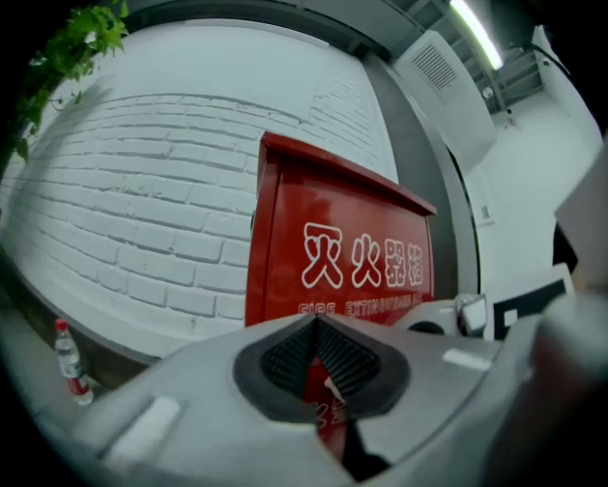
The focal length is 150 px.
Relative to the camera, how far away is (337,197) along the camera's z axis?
0.171 metres

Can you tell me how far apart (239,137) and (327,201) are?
1.369 ft

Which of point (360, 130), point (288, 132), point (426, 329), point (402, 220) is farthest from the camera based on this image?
point (360, 130)

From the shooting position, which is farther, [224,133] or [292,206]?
[224,133]

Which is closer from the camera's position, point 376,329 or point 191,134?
point 376,329

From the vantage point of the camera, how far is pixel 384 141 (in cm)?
63.2

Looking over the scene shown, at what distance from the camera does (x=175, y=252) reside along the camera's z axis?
28.1 cm

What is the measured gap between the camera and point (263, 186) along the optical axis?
0.142m

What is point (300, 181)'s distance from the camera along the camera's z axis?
0.158 m

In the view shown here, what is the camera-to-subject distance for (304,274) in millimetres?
138

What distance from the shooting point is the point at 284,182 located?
0.152m

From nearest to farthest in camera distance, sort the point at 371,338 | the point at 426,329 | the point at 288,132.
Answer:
the point at 371,338
the point at 426,329
the point at 288,132

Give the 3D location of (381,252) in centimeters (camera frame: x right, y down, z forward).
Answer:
(10.2, 1.2, 17.9)

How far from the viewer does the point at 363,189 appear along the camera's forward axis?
191mm

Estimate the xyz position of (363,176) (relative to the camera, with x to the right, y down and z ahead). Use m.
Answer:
(0.082, -0.092, 0.180)

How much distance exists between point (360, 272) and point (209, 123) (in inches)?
23.20

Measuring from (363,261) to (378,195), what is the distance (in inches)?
4.29

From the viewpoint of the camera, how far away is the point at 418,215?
240mm

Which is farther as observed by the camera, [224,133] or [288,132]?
[288,132]

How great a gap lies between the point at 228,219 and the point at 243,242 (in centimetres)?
6.7

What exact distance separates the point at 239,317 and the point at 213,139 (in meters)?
0.504

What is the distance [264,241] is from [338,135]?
63.2 centimetres

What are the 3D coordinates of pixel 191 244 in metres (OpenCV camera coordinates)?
(-0.266, 0.004, 0.299)
